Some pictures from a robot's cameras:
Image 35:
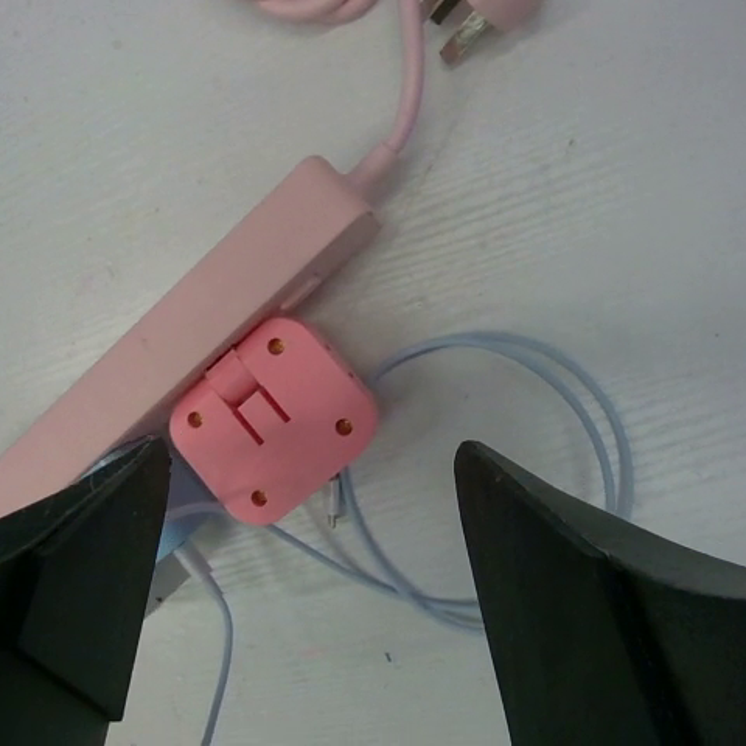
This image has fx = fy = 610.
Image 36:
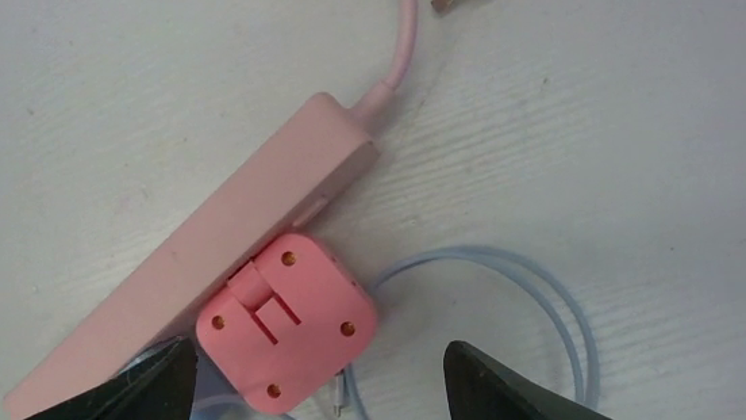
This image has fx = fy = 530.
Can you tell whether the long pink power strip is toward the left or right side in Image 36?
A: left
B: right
A
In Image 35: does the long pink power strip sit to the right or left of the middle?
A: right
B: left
B
